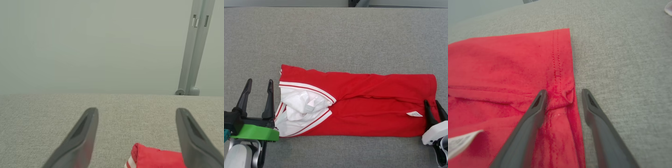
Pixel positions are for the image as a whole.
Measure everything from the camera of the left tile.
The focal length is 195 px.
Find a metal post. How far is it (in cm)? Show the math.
Location: (198, 30)
Opposite edges: (187, 28), (207, 32)
Size in the image = √((207 − 187)² + (32 − 28)²) = 20 px
Actual size ≈ 7.0 cm
Depth = focal length × actual size ÷ size in the image = 195 × 7.0 ÷ 20 = 68.2 cm
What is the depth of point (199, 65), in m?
0.714
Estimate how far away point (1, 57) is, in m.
0.670
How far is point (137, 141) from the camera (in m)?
0.282
